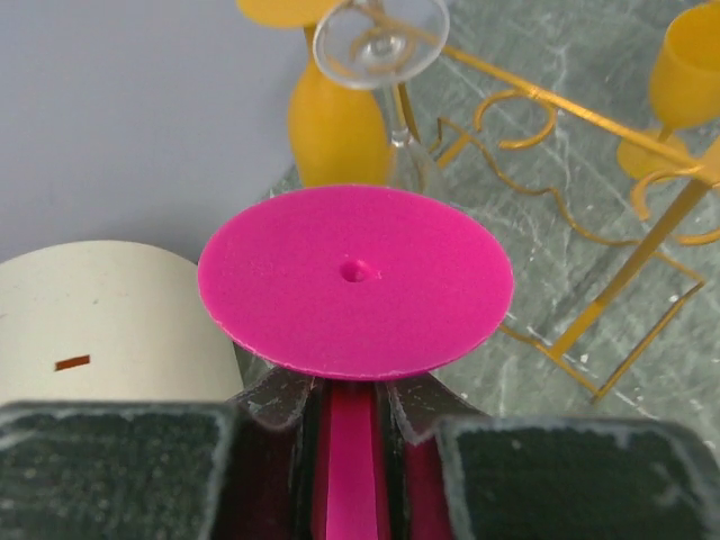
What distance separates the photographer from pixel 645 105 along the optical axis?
541 millimetres

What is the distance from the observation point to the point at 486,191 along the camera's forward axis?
549 mm

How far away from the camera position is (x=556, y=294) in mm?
484

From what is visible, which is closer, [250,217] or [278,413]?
[278,413]

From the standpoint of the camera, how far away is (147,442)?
0.035m

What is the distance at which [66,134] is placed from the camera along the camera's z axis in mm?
396

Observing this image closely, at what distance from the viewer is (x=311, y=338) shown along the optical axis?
0.088 metres

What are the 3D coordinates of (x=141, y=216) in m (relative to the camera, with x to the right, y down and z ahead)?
(-0.253, -0.066, 0.510)

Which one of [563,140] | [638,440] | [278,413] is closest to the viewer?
[638,440]

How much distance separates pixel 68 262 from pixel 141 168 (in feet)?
0.536

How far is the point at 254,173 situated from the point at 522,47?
416 mm

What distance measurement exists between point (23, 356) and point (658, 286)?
57.9cm

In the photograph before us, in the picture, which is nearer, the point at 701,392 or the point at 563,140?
the point at 701,392

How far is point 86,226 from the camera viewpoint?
46.4 centimetres

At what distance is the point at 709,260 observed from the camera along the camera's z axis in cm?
45.9

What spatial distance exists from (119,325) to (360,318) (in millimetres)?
306

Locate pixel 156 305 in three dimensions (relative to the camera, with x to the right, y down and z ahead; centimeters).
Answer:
(-16.9, 2.7, 36.7)

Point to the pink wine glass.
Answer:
(354, 281)
